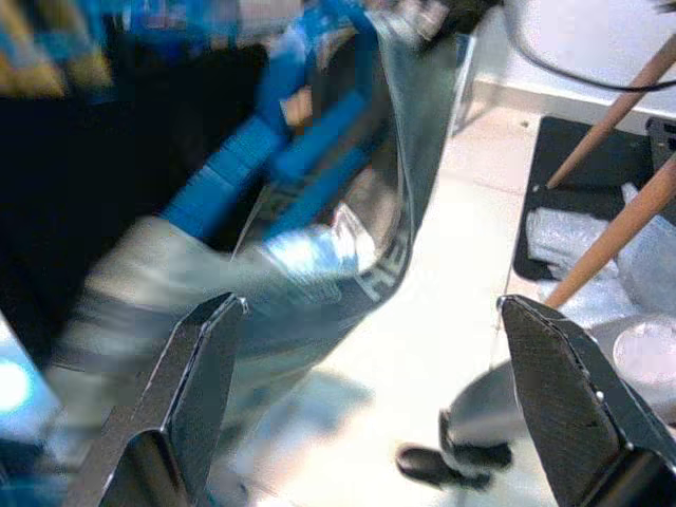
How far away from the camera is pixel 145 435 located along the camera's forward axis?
65 mm

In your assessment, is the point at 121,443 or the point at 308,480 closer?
the point at 121,443

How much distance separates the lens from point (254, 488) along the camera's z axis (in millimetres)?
852

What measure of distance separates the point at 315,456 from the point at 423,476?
0.219 meters

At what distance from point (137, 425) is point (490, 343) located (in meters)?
1.073

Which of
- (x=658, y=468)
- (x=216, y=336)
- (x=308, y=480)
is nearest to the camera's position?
(x=658, y=468)

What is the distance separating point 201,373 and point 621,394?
73 millimetres

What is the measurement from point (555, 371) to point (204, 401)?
0.068 meters

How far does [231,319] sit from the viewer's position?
0.326 ft

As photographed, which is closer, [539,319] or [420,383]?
[539,319]

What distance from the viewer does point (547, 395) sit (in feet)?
0.289

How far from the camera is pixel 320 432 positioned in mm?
912

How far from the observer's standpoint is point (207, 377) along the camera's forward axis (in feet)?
0.267

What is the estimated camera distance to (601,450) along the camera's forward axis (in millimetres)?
70

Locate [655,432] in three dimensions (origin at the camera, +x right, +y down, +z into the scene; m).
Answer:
(0.048, 0.027, 0.065)

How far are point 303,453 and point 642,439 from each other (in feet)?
3.014

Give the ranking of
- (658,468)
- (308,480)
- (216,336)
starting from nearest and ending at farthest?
(658,468)
(216,336)
(308,480)

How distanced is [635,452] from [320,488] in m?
0.899

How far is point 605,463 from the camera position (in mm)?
69

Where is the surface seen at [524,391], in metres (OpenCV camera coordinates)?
(0.043, 0.033, 0.101)

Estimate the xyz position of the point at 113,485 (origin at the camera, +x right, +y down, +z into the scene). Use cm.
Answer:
(-3.2, 3.3, 6.1)

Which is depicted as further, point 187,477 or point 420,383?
point 420,383

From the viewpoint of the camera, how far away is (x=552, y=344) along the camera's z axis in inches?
3.41
